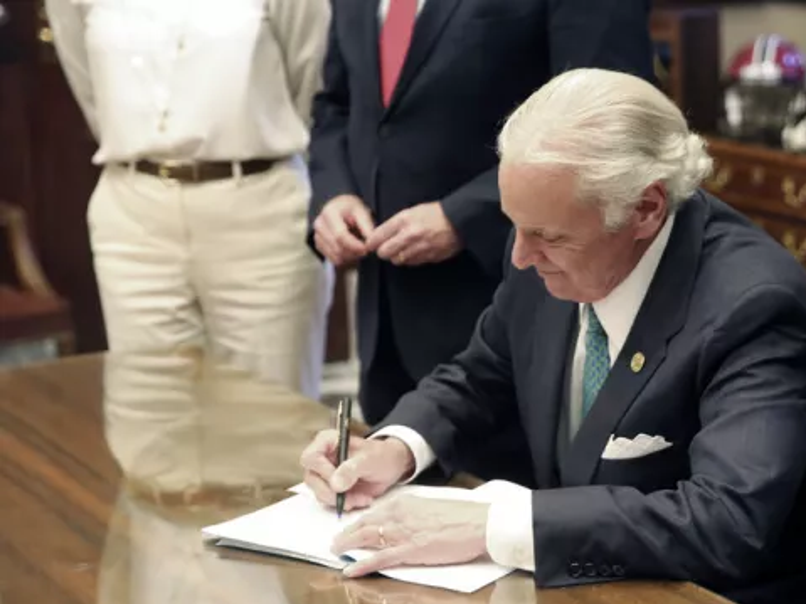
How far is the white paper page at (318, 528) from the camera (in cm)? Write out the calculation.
Edges: (211, 526), (501, 578)
Real span ~ 35.6 cm
Span in pixels = sqrt((501 - 211)**2 + (578 - 526)**2) = 295 px
Focal length ~ 1660 px
Depth = focal length * real span / span in pixels = 1660 * 35.6 / 295 = 200.3 cm
